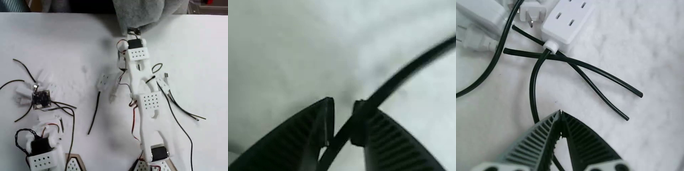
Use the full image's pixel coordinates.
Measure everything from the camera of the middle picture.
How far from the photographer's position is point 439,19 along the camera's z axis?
116 mm

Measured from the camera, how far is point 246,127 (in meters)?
0.14

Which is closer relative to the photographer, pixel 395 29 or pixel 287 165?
pixel 287 165

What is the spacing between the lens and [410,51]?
12.2 centimetres

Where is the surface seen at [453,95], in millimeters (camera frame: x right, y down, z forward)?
(47, 4, 129)

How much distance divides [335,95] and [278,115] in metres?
0.03

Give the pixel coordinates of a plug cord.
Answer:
(428, 60)

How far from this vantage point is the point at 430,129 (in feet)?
0.45

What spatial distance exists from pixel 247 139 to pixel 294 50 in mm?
51

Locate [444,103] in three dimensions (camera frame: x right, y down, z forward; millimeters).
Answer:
(44, 8, 130)

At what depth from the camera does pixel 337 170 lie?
14.7 centimetres

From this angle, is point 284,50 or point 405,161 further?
point 284,50

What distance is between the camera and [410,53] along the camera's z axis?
123 mm

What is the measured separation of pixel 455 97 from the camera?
0.423 feet

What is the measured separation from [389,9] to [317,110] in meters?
0.05

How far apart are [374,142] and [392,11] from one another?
0.05m

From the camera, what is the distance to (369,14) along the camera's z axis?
0.12m
